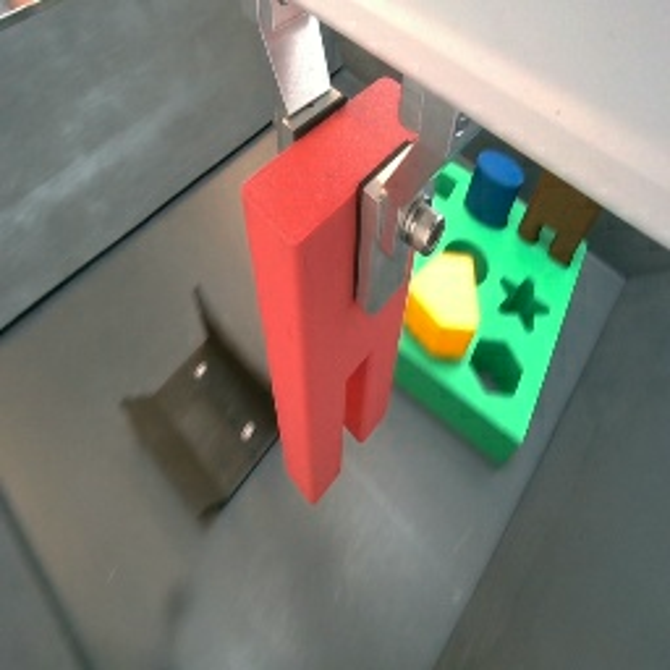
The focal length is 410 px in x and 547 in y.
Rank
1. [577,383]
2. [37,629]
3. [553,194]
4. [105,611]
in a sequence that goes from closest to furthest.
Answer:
[37,629], [105,611], [553,194], [577,383]

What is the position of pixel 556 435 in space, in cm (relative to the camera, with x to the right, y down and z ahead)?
(23.8, 7.9, 42.2)

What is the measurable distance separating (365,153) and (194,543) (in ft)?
1.120

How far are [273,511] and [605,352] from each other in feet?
1.285

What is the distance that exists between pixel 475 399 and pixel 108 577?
0.358 m

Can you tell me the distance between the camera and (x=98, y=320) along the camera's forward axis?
470mm

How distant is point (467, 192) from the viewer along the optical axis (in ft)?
1.624

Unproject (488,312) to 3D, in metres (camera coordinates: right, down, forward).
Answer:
(0.171, -0.018, 0.434)

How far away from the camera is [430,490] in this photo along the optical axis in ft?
1.326

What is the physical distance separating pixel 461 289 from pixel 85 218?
0.442m

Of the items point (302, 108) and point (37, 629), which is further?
point (37, 629)

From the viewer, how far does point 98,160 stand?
499 mm

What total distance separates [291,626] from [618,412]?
0.347 metres

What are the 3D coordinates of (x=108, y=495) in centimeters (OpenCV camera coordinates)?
(-21.1, 11.6, 39.0)

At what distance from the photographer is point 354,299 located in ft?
0.491

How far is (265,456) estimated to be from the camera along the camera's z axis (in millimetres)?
412

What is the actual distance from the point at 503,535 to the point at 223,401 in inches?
11.50

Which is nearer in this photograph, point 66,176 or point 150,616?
point 150,616

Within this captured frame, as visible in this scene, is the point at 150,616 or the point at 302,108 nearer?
the point at 302,108

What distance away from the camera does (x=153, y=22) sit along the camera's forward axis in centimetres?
52.6

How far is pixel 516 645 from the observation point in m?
0.311

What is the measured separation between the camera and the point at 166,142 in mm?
540

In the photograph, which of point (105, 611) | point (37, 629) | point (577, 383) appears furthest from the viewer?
point (577, 383)
